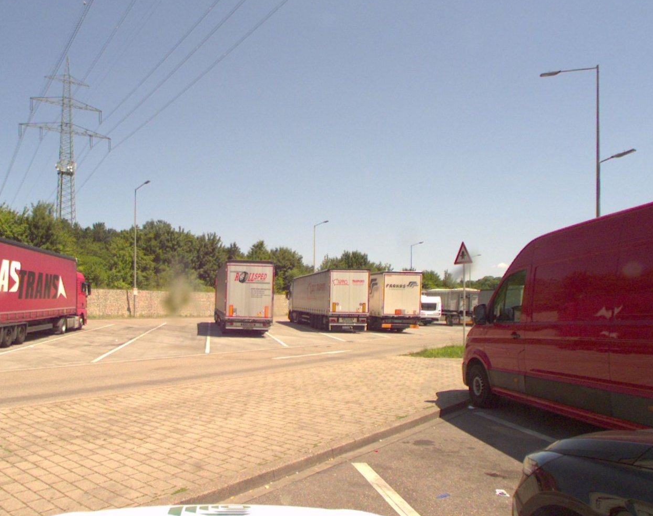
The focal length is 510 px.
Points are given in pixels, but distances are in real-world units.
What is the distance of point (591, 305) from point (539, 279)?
43.4 inches

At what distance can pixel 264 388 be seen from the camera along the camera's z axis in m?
8.84

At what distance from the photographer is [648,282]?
5.53 m

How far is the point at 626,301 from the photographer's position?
19.0 feet

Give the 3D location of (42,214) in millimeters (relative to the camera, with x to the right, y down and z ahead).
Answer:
(-25267, -4064, 41634)

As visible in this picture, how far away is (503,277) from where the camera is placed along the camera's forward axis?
8.30 m

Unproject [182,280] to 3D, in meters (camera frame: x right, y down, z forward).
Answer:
(-16.03, 2.29, 54.31)

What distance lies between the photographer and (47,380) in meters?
9.97

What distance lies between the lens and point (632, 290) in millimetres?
5742

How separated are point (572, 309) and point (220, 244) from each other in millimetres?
58569

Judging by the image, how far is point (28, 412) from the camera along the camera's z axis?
597 cm

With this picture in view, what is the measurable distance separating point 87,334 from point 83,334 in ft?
0.59

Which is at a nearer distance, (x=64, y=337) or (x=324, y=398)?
(x=324, y=398)

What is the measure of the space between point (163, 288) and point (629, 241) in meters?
49.6

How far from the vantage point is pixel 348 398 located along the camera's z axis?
8.29 metres

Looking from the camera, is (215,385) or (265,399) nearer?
(265,399)

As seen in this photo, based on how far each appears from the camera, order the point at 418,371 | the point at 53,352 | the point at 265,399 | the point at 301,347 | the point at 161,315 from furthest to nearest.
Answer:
the point at 161,315, the point at 301,347, the point at 53,352, the point at 418,371, the point at 265,399

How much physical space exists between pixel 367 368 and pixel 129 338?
573 inches

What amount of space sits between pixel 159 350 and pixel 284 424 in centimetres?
1348

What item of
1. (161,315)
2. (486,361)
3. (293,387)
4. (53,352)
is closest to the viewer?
(486,361)

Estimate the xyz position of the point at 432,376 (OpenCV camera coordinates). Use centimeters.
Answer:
(207, 248, 1135)

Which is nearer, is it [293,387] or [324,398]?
[324,398]

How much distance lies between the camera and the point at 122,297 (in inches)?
1765
